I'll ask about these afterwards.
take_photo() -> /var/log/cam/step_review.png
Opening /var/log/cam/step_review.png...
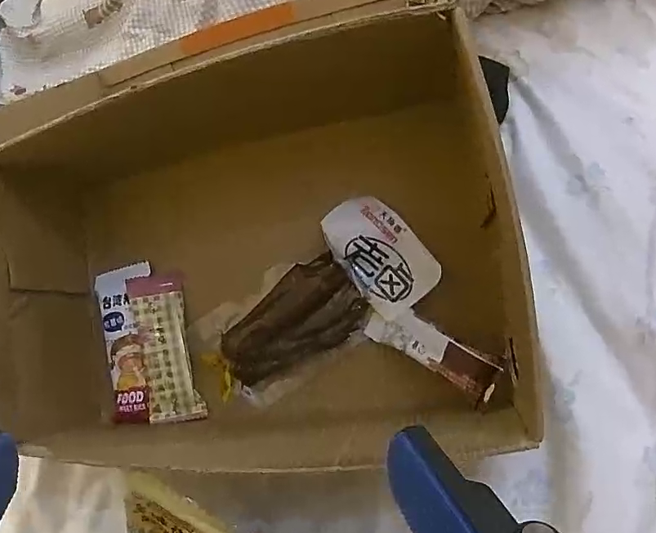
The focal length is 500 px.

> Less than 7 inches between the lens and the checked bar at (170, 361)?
No
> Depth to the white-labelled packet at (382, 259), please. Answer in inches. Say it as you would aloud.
Eleven inches
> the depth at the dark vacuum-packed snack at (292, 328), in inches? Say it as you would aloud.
Eleven inches
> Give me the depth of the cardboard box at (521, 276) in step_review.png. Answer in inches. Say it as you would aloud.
Seven inches
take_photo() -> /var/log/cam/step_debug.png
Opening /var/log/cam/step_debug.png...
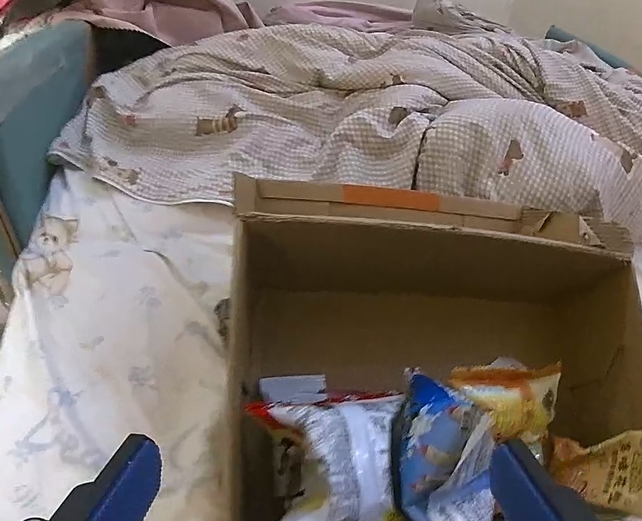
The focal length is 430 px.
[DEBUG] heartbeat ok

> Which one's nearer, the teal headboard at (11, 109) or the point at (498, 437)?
The point at (498, 437)
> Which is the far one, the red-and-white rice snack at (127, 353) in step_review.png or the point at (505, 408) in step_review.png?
The red-and-white rice snack at (127, 353) in step_review.png
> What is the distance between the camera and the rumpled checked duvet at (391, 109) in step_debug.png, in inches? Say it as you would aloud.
Twenty-one inches
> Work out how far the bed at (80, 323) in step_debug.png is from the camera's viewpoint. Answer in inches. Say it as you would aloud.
Fourteen inches
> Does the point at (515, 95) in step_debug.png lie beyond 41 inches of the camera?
No
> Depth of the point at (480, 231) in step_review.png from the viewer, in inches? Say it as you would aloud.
Eleven inches
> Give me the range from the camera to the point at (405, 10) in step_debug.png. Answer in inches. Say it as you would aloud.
Fifty-two inches
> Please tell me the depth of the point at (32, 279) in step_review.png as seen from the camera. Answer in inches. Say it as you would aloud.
Eleven inches
